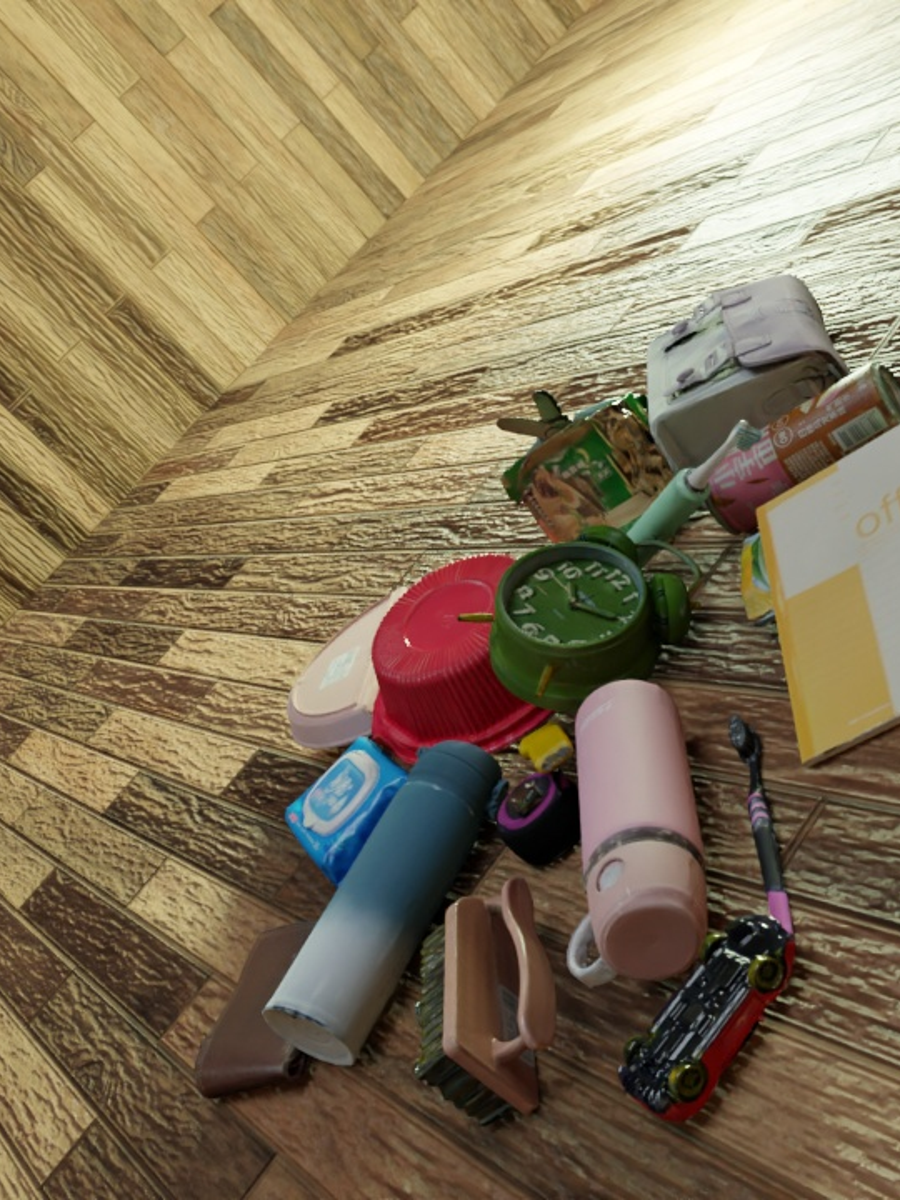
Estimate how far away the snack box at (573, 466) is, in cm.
118.8
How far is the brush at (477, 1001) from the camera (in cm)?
83.1
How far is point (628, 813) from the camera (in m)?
0.815
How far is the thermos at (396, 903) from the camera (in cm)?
97.8
